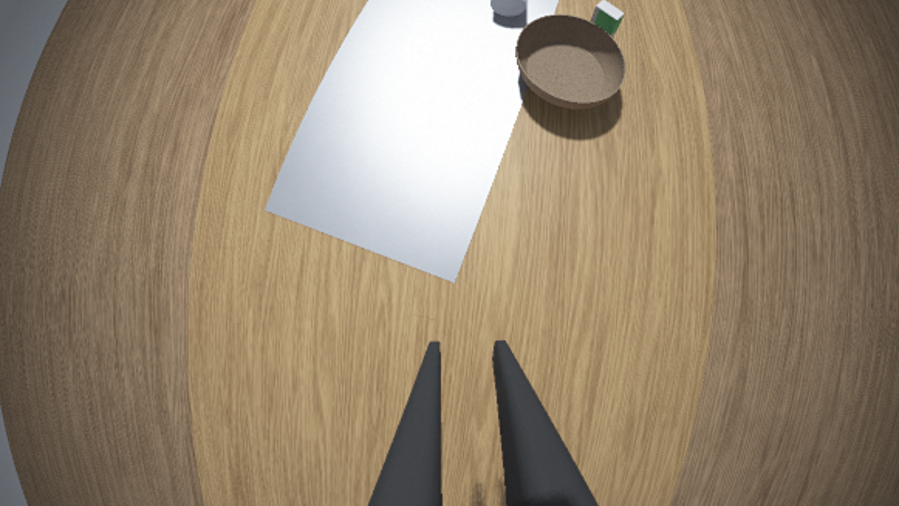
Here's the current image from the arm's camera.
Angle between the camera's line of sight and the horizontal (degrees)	83
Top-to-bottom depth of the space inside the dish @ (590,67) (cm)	4
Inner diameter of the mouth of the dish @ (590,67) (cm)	12
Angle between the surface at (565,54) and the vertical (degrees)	90
